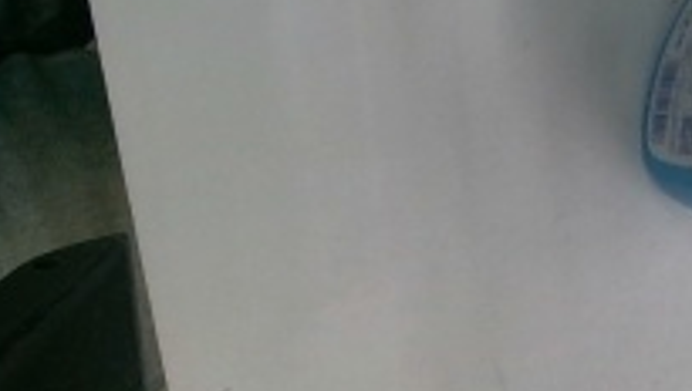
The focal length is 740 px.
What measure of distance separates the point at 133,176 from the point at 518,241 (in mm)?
131

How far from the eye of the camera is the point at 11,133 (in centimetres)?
37.2

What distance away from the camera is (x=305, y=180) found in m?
0.248

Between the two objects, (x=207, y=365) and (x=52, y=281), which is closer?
(x=52, y=281)

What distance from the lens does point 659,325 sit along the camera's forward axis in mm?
241

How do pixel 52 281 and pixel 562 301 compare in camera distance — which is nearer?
pixel 52 281

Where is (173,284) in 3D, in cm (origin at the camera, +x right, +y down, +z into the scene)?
(-5.8, 3.1, 25.5)

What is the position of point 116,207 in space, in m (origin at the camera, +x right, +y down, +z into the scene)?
(-0.109, 0.006, 0.363)

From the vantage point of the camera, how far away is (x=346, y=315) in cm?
25.1

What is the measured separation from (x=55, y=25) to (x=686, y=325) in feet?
1.208

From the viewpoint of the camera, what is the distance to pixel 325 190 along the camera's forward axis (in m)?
0.248

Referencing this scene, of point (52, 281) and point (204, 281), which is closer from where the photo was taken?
point (52, 281)

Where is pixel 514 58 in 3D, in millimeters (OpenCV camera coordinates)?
(56, -45, 238)

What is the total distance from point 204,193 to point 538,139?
0.113m

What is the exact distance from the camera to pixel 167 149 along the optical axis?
0.826 feet

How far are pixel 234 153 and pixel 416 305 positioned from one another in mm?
80

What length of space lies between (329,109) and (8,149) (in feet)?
0.655

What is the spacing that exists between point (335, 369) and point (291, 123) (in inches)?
3.36

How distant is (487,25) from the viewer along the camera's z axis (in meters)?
0.238

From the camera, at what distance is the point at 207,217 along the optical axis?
0.252m

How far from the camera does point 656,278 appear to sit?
24.0 cm
